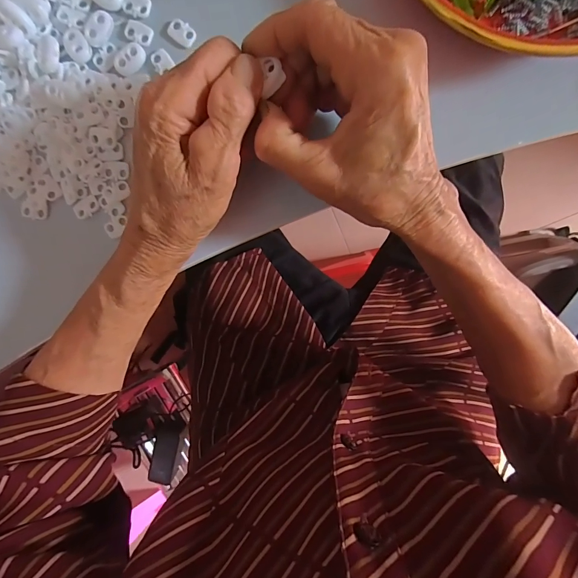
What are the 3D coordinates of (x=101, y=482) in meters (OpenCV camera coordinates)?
(-0.131, 0.136, 0.240)

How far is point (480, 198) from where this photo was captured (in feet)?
1.390

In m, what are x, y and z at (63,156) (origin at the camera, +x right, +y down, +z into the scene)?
(-0.151, -0.089, 0.230)

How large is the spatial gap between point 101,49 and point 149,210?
0.137m

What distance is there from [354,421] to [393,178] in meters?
0.195

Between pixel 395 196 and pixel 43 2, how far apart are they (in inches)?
9.93

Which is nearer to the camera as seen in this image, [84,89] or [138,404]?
[84,89]

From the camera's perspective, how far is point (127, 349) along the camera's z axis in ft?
0.771

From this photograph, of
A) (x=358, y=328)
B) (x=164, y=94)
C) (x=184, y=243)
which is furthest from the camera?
(x=358, y=328)

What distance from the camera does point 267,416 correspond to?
0.949 feet

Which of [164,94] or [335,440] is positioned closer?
[164,94]

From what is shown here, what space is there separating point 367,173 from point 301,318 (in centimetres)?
24.2

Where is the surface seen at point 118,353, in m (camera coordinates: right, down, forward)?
(-0.114, 0.043, 0.228)

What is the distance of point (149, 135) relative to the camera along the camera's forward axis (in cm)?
16.3

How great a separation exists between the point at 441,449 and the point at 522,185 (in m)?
0.945

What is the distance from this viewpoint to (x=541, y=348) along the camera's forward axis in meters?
0.221

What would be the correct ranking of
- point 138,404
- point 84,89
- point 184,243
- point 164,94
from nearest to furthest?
point 164,94 → point 184,243 → point 84,89 → point 138,404

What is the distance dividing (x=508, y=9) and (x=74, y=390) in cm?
35.1

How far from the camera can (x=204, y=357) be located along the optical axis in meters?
0.394

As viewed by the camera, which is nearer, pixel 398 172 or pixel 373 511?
pixel 398 172

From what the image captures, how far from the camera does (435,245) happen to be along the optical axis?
0.626ft

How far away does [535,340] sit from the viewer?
0.220 m

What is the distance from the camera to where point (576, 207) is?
89.1cm
